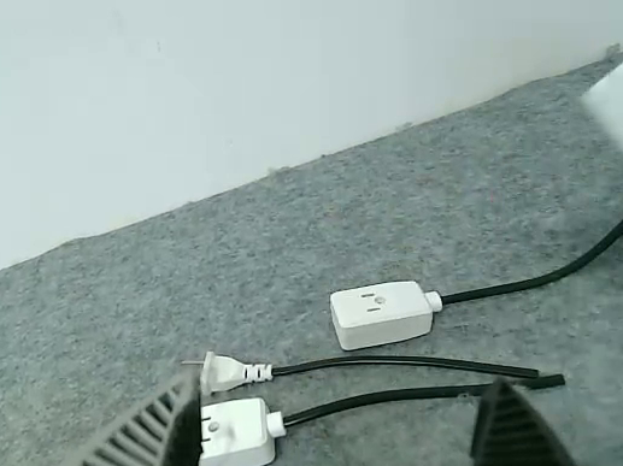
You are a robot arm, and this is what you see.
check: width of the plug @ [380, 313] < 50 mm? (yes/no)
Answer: Yes
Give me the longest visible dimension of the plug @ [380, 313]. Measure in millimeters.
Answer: 58 mm
